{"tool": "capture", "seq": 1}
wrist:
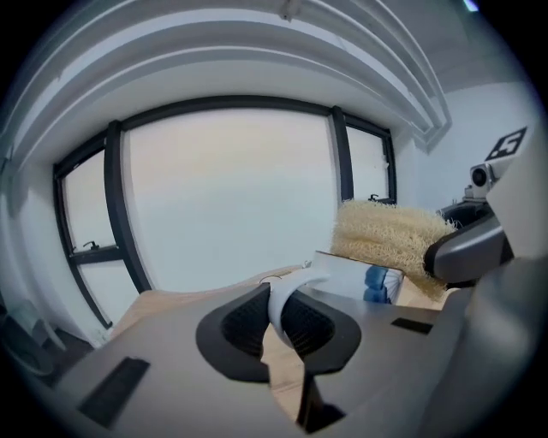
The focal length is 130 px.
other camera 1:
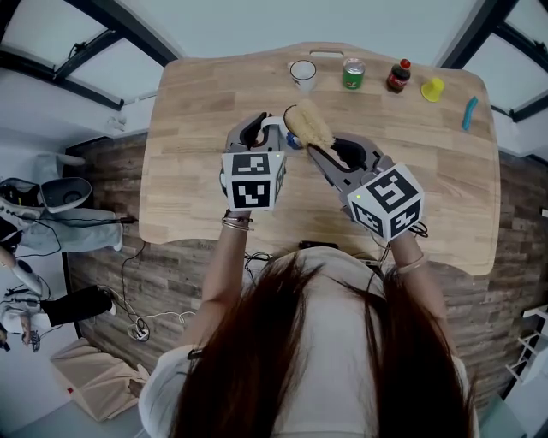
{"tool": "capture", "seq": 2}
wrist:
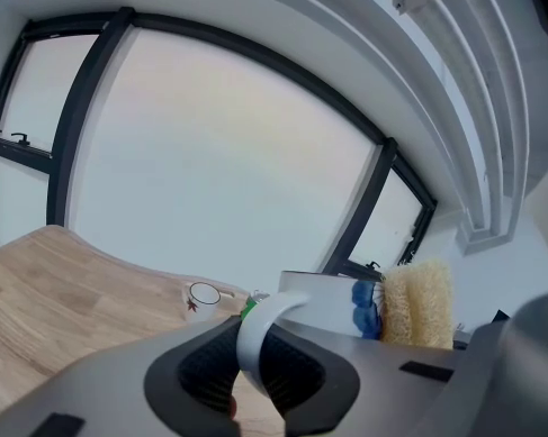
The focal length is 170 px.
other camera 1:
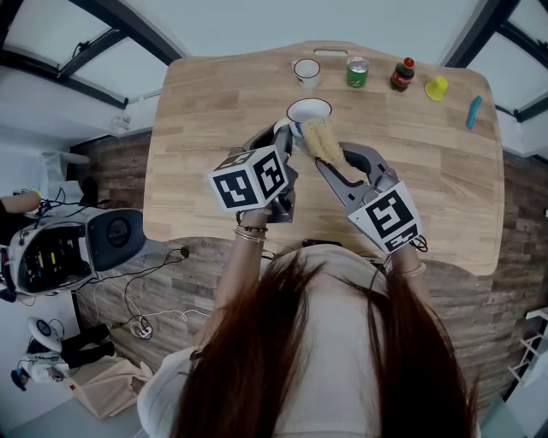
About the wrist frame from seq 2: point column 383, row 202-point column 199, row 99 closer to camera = Point column 199, row 99
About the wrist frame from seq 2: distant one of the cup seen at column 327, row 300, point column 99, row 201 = Point column 99, row 201
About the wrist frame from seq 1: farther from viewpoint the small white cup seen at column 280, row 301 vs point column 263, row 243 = Point column 263, row 243
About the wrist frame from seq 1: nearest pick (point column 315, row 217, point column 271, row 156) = Point column 271, row 156
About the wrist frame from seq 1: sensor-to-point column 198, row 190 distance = 70.6 centimeters
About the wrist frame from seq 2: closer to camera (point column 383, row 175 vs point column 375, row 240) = Point column 383, row 175
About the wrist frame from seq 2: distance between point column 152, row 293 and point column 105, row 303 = 12.8 centimeters
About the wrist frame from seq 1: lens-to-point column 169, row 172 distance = 63.7 centimeters
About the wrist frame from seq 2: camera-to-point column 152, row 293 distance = 35.3 centimeters
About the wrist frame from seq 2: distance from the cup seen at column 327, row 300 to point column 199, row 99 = 88.9 centimeters
